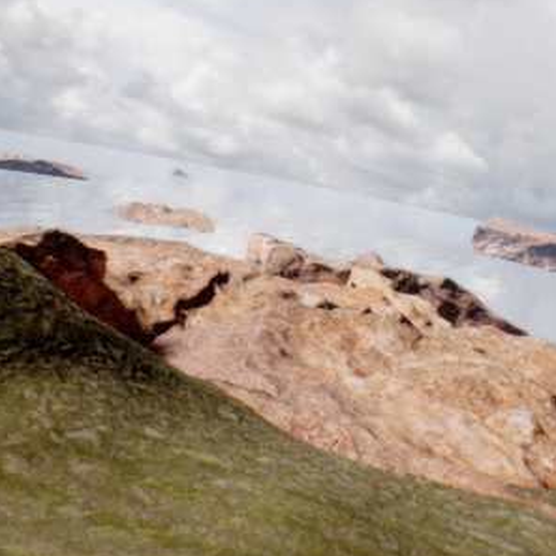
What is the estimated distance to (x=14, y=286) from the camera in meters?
27.4

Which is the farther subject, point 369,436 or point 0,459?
point 369,436

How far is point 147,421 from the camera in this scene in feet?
83.7

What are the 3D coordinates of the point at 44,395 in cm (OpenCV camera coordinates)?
(-777, 382, 2264)

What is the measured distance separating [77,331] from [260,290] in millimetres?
40162

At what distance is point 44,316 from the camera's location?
26.9 metres

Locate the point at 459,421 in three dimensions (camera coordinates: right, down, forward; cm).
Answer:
(1218, 930, 4013)

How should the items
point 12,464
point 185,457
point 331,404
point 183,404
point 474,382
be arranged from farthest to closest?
point 474,382 > point 331,404 > point 183,404 > point 185,457 > point 12,464

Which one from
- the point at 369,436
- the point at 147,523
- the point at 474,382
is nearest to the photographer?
the point at 147,523

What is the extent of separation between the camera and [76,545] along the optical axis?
15.1 m

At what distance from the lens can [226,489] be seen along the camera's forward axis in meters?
20.3

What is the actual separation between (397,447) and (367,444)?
1628 mm

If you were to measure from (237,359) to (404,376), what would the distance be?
1394 centimetres

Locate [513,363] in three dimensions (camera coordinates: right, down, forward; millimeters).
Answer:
(22779, 8059, 56745)

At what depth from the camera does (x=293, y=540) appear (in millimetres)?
17173

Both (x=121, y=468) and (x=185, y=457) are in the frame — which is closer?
(x=121, y=468)

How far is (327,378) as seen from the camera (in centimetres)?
4337

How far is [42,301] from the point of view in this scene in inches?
1101

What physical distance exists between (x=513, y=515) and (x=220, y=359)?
26.4 m

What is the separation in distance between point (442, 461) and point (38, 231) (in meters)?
29.9

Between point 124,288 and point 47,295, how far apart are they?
110ft

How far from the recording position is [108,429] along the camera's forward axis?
23.1m

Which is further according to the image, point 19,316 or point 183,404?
point 183,404
